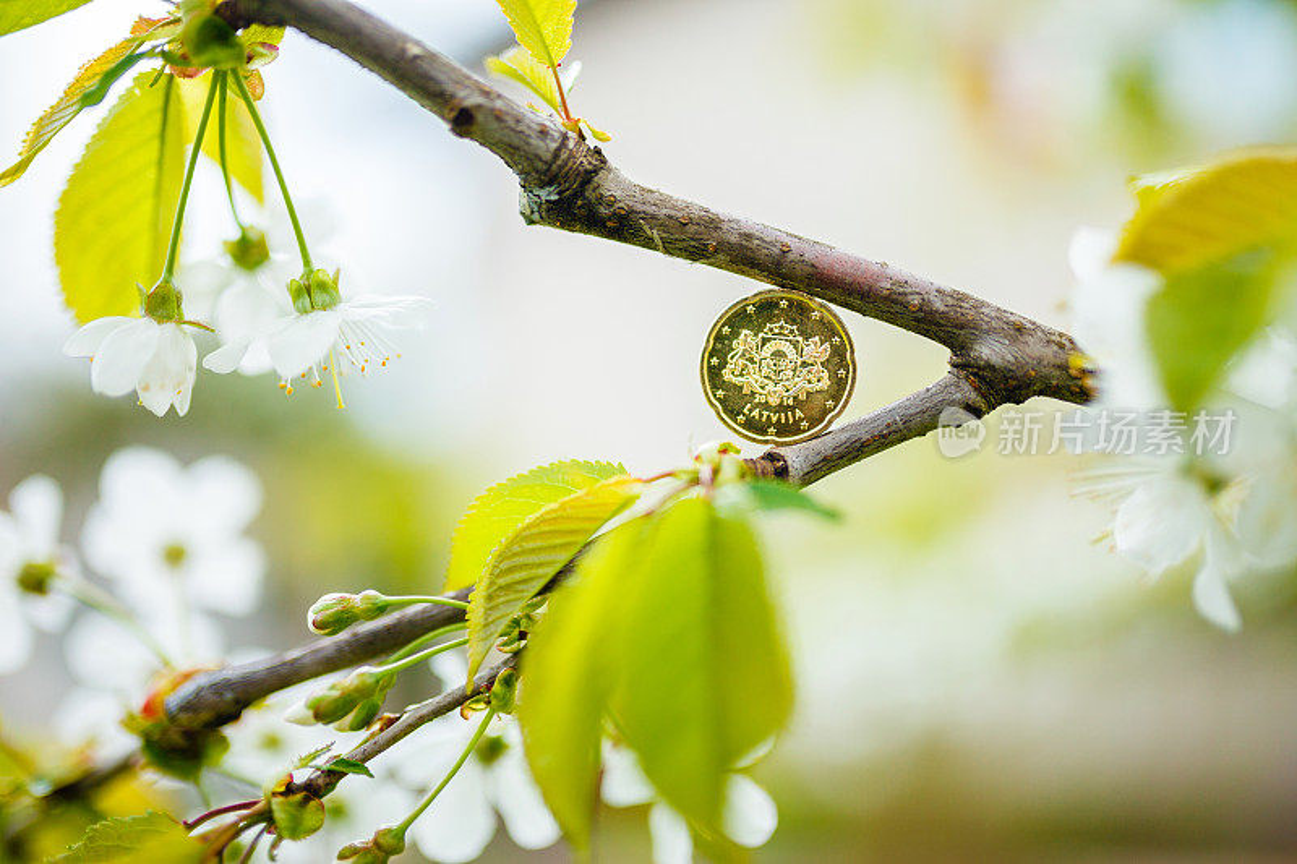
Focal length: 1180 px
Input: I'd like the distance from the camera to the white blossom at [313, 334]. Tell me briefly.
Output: About 6.6in.
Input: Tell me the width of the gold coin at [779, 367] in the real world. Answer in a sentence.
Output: I'd put it at 0.9in.
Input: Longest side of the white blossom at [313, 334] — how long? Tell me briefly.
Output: Looks like 1.3in.
